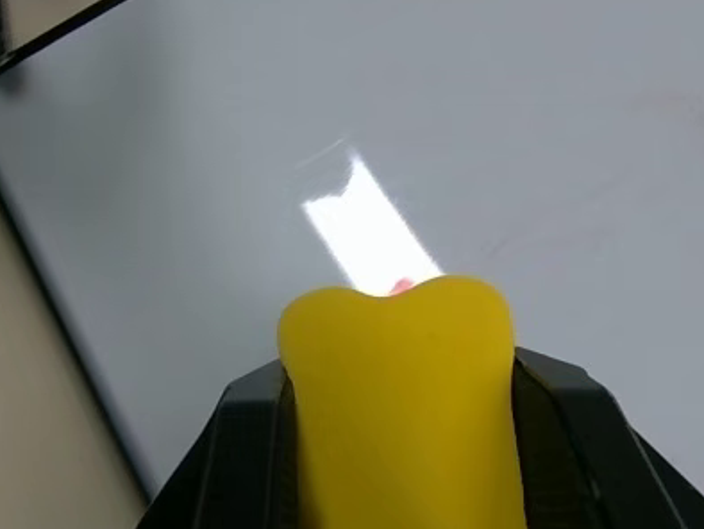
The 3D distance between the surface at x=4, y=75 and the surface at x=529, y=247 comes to 129 mm.
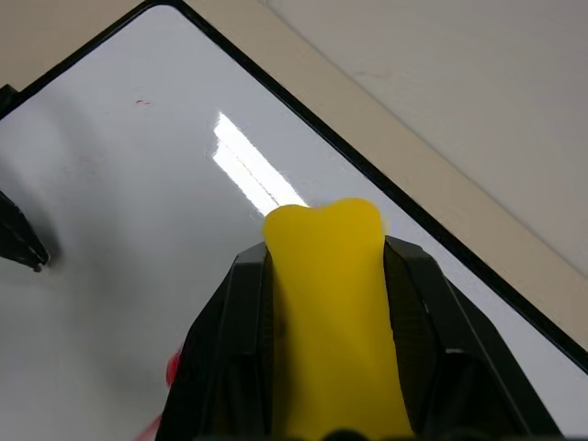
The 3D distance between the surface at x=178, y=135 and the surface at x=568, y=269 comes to 140 mm.
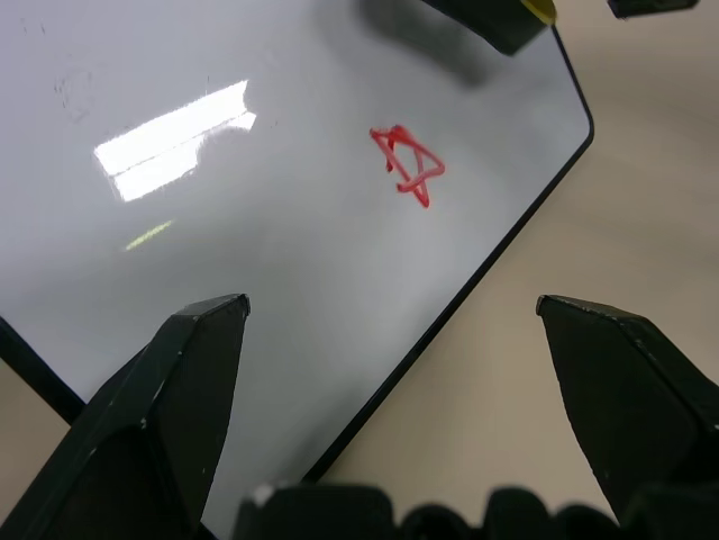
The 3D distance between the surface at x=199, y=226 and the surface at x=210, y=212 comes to 6 mm.
